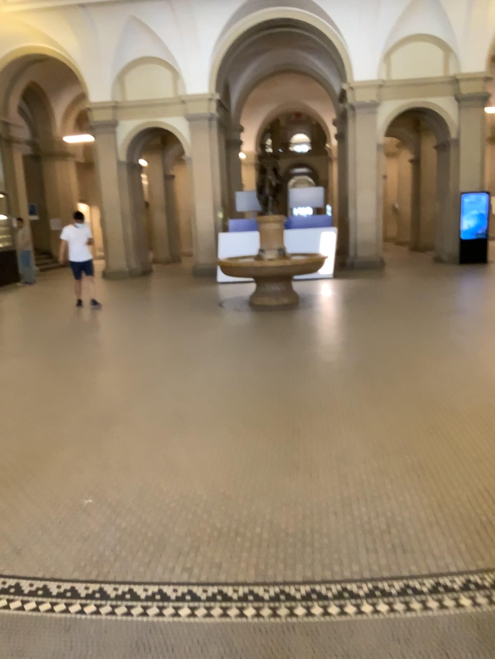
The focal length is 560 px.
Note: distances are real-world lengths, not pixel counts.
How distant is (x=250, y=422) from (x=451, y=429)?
1.37 m

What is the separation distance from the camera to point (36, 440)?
12.7ft

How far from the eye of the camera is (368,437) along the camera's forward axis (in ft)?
12.0

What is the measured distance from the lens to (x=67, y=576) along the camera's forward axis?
235 cm

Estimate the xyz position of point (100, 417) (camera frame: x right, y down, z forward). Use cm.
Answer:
(-113, 69, 426)

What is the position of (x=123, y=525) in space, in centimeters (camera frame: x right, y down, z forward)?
(-61, 97, 272)

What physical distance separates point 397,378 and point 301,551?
270 centimetres

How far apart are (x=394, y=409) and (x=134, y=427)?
192 centimetres

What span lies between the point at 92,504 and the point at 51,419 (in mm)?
1497

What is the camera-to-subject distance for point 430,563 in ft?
7.58

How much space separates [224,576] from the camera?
7.49 ft

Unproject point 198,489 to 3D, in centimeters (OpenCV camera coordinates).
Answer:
(-27, 89, 306)

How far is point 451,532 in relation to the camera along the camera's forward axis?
2.52m

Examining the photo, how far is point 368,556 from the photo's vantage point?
2.38 meters

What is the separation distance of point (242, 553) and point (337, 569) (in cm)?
42

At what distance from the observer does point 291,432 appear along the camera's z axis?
380 cm

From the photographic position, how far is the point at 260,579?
226 cm
